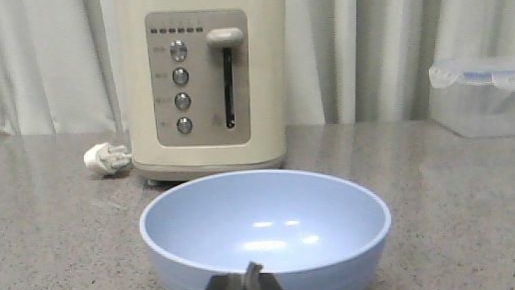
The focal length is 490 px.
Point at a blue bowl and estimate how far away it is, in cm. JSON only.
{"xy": [314, 229], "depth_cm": 31.8}
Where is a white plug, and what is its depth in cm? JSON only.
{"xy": [106, 159], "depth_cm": 49.1}
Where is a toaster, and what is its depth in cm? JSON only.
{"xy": [202, 39], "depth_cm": 40.0}
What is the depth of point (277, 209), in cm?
32.8
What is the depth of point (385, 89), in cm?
69.0
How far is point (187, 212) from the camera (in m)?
0.307
